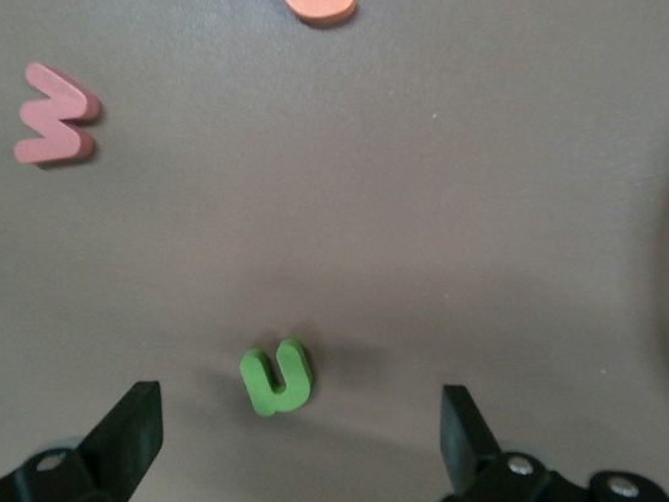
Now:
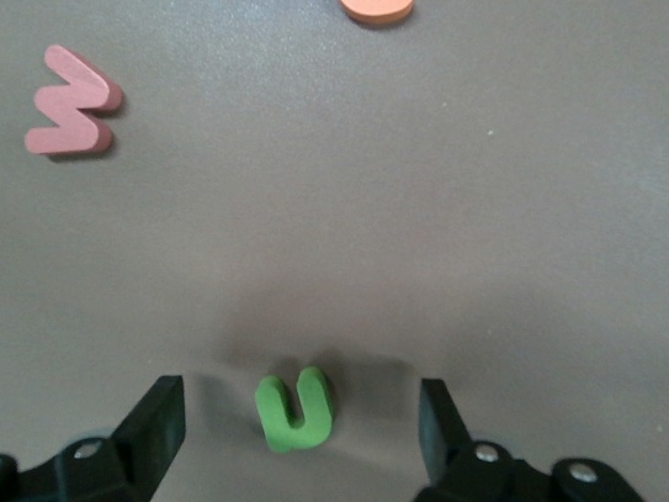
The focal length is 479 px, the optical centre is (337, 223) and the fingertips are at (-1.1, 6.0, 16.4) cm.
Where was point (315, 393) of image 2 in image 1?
[294, 361]
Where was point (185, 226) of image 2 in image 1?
[166, 219]
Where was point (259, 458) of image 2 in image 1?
[248, 422]
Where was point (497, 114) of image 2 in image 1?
[439, 98]
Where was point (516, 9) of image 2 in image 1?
[450, 1]
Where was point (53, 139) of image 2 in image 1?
[40, 149]
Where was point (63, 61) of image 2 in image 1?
[43, 77]
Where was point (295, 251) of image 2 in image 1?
[267, 235]
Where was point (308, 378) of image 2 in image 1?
[287, 348]
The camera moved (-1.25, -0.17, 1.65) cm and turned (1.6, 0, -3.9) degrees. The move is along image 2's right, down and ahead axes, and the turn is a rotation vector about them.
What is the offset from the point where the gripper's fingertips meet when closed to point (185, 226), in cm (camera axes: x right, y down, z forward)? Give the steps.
Match in image 1: (166, 219)
Lens distortion: small
With the camera's turn undone = (166, 219) rotated by (-1.6, 0, 3.9) degrees = (166, 221)
Disparity in x = 166 − 185 = -19 px
Pixels from centre = 166 − 337 = -171 px
Depth = (focal length × move right − pixels from centre × move ahead) ÷ disparity = (479 × (-1.25) − (-171) × 1.65) ÷ (-19) = (-598.75 − (-282.15)) ÷ (-19) = -316.6 ÷ (-19) = 16.7 cm
Right of the camera = (x − centre x) × depth ÷ focal length = (185 − 337) × 16.7 ÷ 479 = -5.3 cm
Down from the camera = (y − centre y) × depth ÷ focal length = (226 − 223) × 16.7 ÷ 479 = 0.1 cm
Offset = (right, down, depth) − fingertips = (-5.3, 0.1, 16.7) − (-1.1, 6.0, 16.4) = (-4.2, -5.9, 0.3) cm
Is that point where the fingertips would close? no
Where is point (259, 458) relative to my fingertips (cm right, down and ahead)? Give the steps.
Match in image 1: (248, 422)
Lens distortion: small
With the camera's turn undone = (248, 422) rotated by (-1.6, 0, 3.9) degrees = (233, 431)
Disparity in y = 431 − 458 = -27 px
Pixels from centre = 431 − 223 = 208 px
Depth = (focal length × move down − pixels from centre × move ahead) ÷ disparity = (479 × (-0.17) − 208 × 1.65) ÷ (-27) = (-81.43 − 343.2) ÷ (-27) = -424.63 ÷ (-27) = 15.7 cm
Right of the camera = (x − centre x) × depth ÷ focal length = (259 − 337) × 15.7 ÷ 479 = -2.6 cm
Down from the camera = (y − centre y) × depth ÷ focal length = (458 − 223) × 15.7 ÷ 479 = 7.7 cm
Offset = (right, down, depth) − fingertips = (-2.6, 7.7, 15.7) − (-1.1, 6.0, 16.4) = (-1.5, 1.7, -0.7) cm
Is that point where the fingertips would close? maybe
